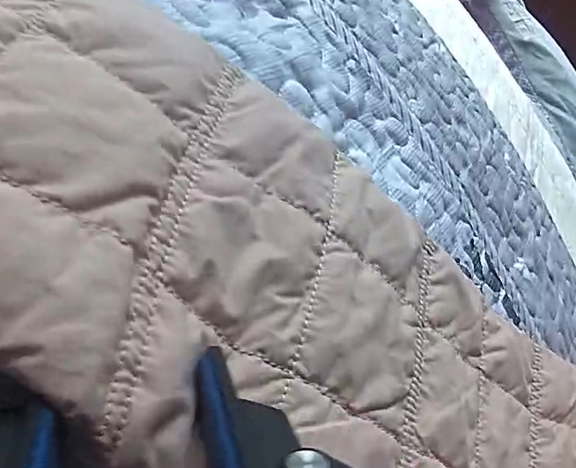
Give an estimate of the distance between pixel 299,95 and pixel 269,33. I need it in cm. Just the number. 3.3
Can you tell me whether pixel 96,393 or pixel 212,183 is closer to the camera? pixel 96,393
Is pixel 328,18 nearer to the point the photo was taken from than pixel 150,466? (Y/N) N.
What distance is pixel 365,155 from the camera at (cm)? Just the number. 23.7
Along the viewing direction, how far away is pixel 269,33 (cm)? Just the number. 22.7
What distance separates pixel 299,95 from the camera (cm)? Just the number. 22.1
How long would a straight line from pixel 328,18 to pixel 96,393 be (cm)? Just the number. 23.8
